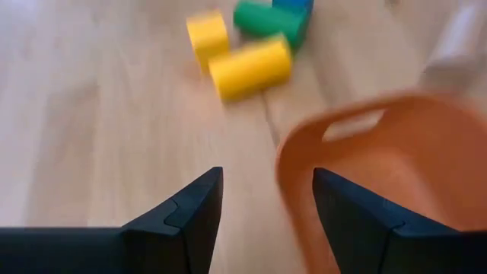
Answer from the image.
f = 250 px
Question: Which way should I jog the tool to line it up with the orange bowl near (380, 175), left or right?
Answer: Right.

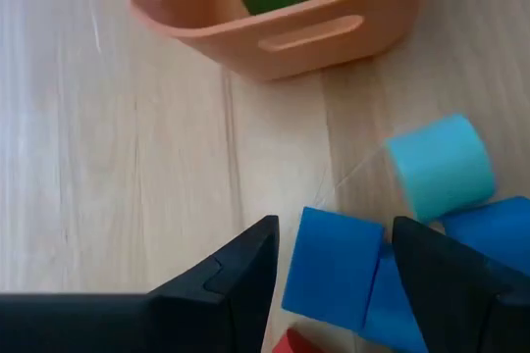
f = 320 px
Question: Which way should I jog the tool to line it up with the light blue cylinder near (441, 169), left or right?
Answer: Right.

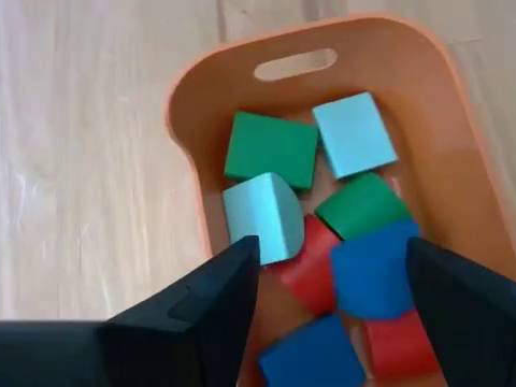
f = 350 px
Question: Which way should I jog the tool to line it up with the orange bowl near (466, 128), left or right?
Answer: Right.

